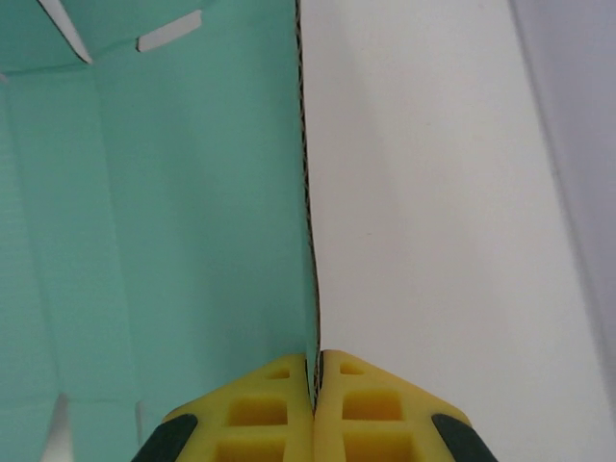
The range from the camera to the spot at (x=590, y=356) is 15 in.
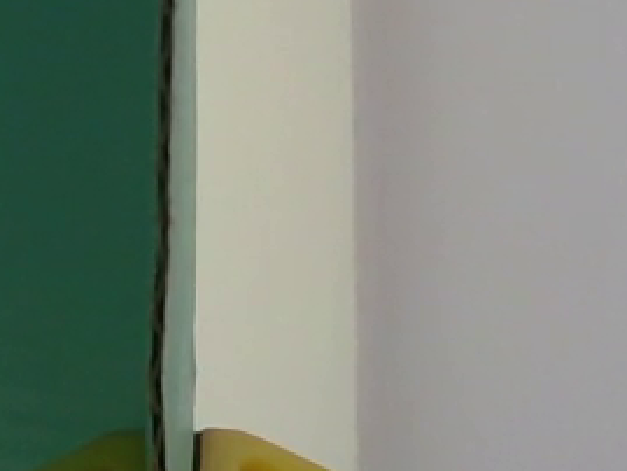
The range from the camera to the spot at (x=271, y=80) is 14 in.
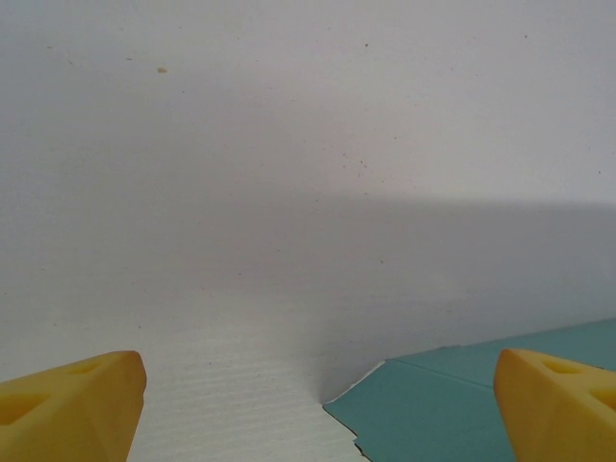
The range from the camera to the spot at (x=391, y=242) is 7 in.
